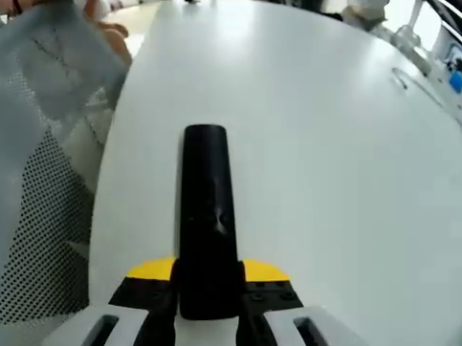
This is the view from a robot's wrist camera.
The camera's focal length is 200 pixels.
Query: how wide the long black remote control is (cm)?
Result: 3.5
